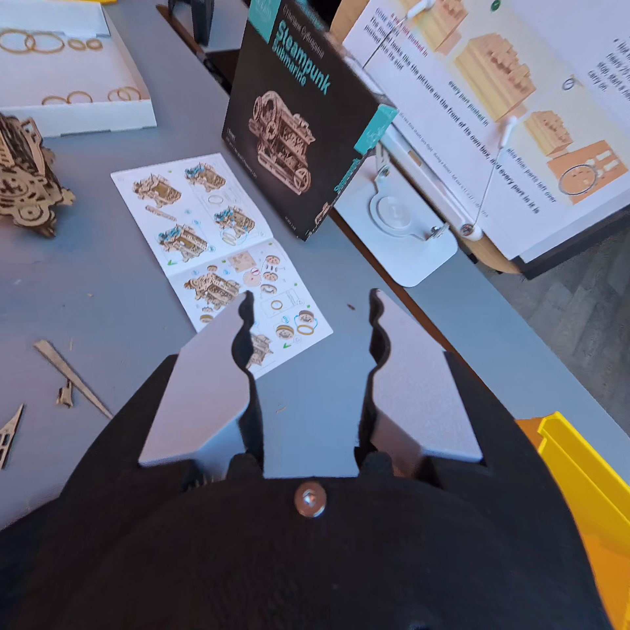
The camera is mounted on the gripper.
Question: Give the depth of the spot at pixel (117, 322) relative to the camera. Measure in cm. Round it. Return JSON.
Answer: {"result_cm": 27}

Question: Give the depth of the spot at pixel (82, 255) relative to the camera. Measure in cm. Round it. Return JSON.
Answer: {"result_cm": 28}

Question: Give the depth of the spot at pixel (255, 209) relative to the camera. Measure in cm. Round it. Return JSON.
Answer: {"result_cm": 36}

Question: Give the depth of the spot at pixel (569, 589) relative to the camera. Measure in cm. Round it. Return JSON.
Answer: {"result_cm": 4}

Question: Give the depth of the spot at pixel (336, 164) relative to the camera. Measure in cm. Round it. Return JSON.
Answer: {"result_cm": 28}

